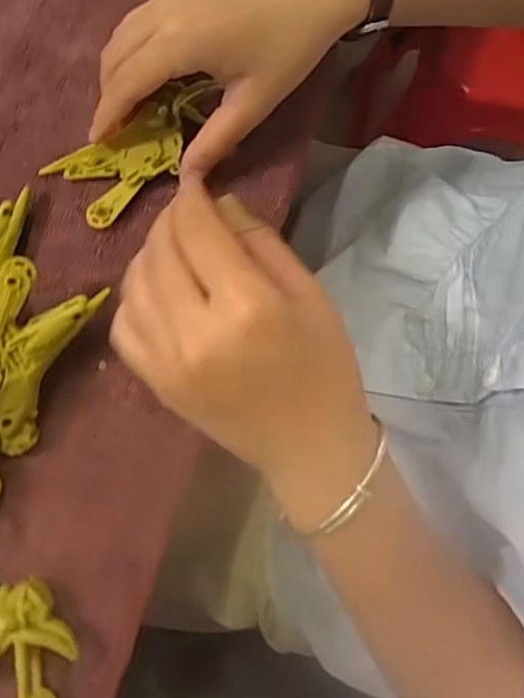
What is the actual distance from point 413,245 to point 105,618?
283 mm

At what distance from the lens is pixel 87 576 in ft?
0.93

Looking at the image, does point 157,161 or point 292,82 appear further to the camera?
point 157,161

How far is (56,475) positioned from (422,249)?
26.7 cm

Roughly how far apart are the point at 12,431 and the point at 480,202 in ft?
1.09

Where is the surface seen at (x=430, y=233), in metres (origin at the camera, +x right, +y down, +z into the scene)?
(0.111, -0.080, 0.399)

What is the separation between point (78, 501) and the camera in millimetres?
288

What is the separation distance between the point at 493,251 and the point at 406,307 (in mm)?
89

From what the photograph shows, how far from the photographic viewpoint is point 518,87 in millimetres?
640

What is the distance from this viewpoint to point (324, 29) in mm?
254

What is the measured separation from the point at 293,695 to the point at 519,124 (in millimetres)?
624

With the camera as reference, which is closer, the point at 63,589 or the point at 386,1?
the point at 386,1

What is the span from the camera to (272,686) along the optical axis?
1.743 feet

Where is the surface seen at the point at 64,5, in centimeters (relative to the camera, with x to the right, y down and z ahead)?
(-11.7, -20.4, 31.2)

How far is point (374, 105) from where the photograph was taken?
2.226 ft

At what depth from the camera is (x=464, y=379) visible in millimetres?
331

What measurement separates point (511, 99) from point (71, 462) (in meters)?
0.62

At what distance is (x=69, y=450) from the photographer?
29.0 cm

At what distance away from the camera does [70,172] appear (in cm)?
30.1

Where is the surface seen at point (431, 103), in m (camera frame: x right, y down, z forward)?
(0.197, -0.292, 0.674)
